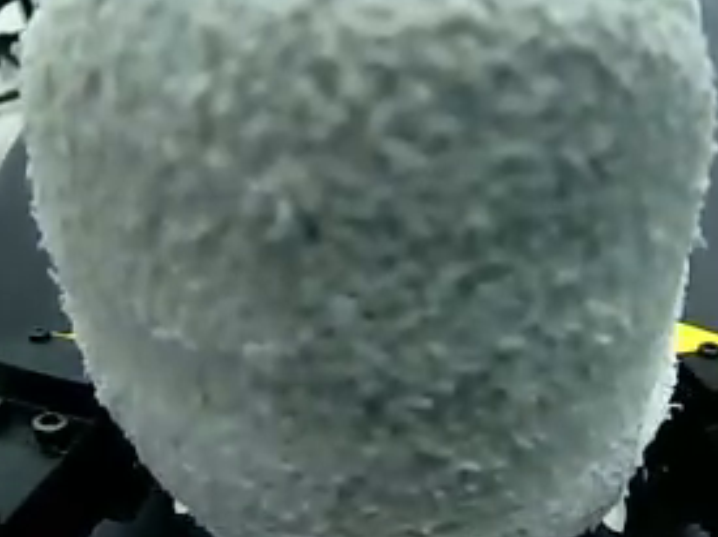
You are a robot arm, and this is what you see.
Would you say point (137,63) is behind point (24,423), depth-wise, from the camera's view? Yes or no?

No.

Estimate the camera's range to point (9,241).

Estimated at 17.9 centimeters.

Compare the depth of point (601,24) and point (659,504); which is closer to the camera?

Point (601,24) is in front.

